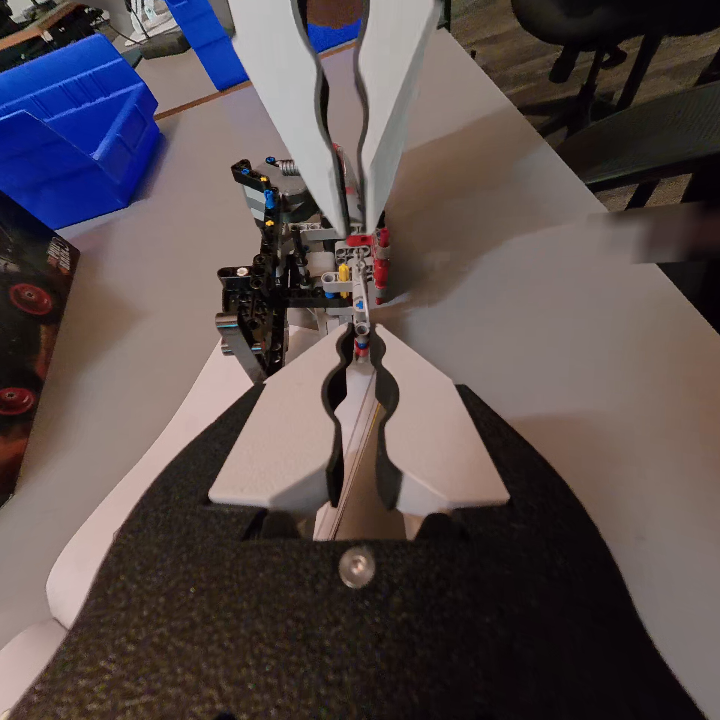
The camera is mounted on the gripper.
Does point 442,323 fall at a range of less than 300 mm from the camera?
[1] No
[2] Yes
[2]
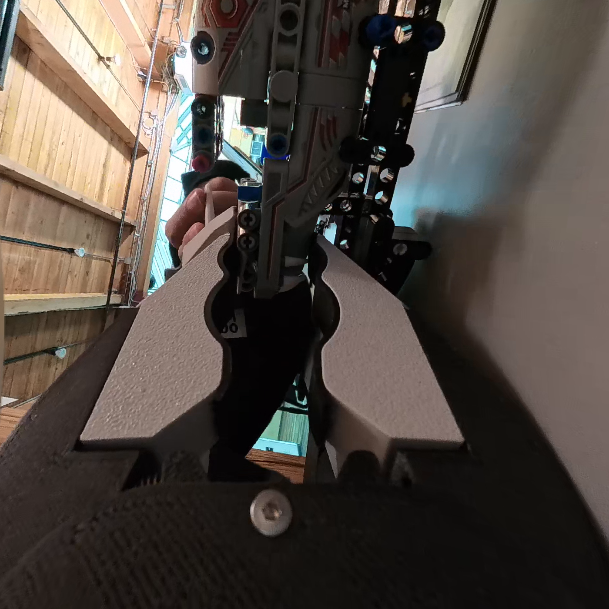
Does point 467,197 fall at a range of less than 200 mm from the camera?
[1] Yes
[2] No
[1]
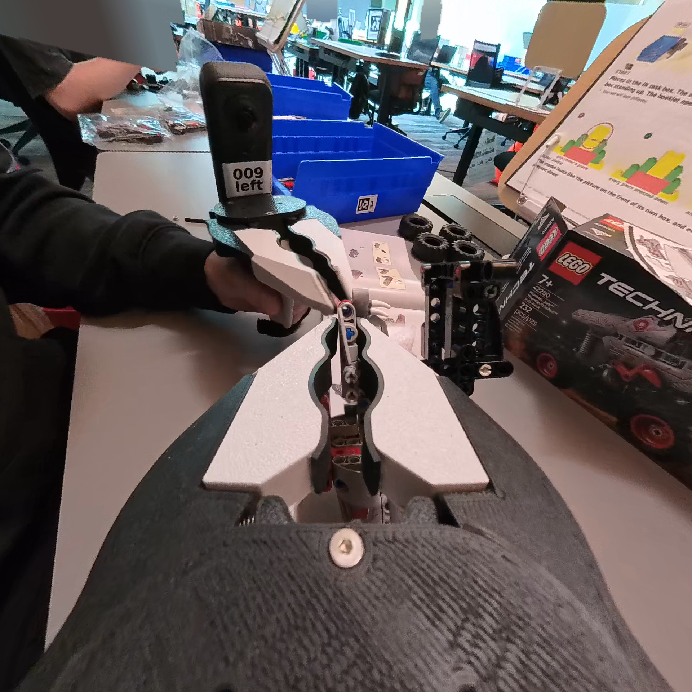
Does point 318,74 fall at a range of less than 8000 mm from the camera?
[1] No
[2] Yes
[2]
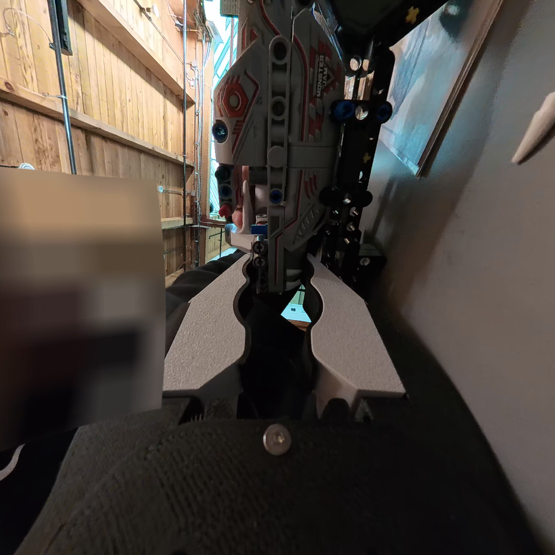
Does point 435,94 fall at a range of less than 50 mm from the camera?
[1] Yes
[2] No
[2]
